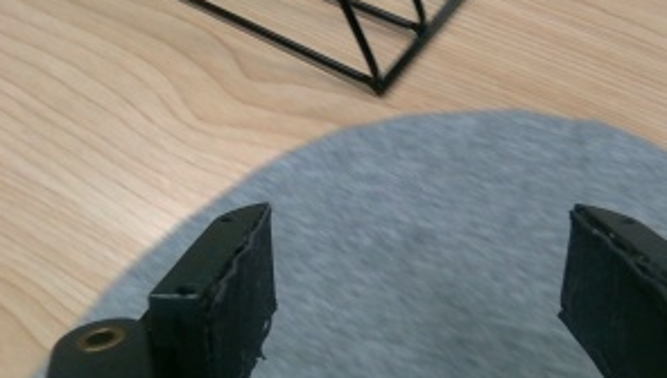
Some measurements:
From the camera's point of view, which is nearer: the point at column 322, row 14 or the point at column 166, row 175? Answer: point at column 166, row 175
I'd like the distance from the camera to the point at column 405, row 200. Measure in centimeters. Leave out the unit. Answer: 15.2
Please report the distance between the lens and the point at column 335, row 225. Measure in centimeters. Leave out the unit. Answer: 15.0
